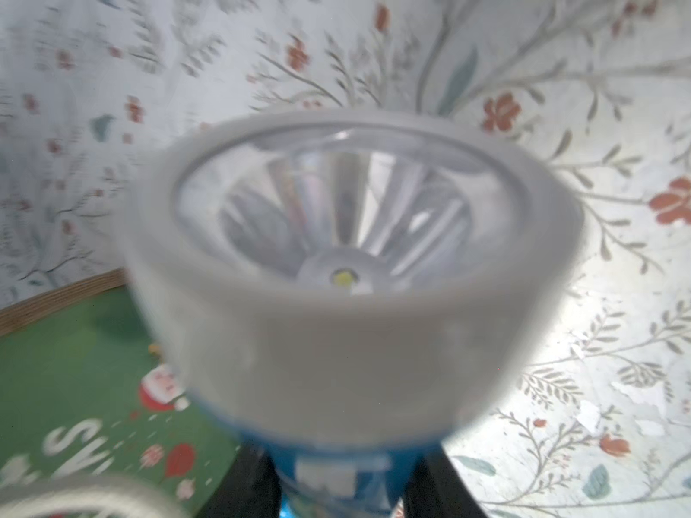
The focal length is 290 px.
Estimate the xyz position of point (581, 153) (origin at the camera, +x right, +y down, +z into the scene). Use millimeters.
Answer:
(96, -40, 118)

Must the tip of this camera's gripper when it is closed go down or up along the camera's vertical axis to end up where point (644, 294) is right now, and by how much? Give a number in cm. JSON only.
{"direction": "up", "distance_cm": 3.5}

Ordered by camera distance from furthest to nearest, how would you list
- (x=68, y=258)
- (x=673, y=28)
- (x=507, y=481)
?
(x=68, y=258) > (x=507, y=481) > (x=673, y=28)

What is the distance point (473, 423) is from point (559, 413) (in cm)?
4.4

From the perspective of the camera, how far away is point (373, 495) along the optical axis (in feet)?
0.214

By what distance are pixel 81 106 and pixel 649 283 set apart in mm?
370

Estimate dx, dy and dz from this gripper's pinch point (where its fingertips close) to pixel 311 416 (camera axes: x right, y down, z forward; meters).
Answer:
(-0.010, -0.008, -0.014)

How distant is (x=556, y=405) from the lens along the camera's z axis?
0.153 m

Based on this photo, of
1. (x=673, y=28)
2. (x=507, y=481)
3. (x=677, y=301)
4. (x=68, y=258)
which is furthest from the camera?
(x=68, y=258)

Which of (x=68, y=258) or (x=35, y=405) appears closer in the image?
(x=35, y=405)

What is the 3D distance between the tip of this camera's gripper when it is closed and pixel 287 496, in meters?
0.032

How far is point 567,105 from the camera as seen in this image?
11.5 cm

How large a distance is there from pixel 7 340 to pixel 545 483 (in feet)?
1.030

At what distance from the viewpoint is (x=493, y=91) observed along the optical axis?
122 mm

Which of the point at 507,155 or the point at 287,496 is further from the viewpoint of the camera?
the point at 507,155

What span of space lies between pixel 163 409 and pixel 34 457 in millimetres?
55

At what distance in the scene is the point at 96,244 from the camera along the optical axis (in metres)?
0.276

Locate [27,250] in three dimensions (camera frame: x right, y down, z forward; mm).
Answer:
(-371, -9, 338)

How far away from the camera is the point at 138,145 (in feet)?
0.700

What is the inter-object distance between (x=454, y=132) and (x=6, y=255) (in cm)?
53.5

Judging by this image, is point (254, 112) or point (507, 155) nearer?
point (507, 155)

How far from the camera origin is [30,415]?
0.152 m

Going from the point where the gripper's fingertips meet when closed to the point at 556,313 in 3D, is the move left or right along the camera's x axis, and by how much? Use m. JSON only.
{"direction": "right", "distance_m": 0.101}

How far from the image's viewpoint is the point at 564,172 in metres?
0.122

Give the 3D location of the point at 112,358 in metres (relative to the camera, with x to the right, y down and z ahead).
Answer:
(-0.149, 0.059, 0.186)

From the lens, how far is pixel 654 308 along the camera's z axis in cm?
12.4
